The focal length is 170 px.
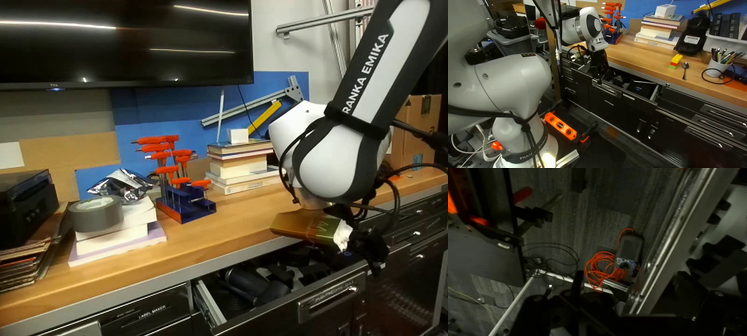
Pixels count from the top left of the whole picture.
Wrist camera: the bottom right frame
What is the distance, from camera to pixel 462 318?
2.717 meters

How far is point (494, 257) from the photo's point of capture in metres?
0.381

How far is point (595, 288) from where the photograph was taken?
1.494 m

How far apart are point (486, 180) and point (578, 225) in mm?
998

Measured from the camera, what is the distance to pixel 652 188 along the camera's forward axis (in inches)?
39.45

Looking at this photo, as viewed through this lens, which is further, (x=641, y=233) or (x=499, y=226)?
(x=641, y=233)

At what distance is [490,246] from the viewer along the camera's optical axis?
36.1 centimetres

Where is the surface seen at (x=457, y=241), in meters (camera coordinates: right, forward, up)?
(-0.306, 0.373, 0.024)

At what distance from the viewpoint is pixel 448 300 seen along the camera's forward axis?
2427 millimetres

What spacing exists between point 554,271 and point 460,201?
1367mm

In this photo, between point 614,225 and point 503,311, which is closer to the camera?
point 614,225

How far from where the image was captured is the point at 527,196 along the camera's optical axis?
0.431 meters

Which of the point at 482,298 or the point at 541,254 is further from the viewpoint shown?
the point at 482,298

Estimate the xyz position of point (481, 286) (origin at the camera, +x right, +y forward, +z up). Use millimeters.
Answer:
(-1380, 2037, -397)

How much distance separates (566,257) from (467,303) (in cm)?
190.5

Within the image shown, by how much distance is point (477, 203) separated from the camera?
0.283 m

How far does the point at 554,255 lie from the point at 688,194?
1384mm
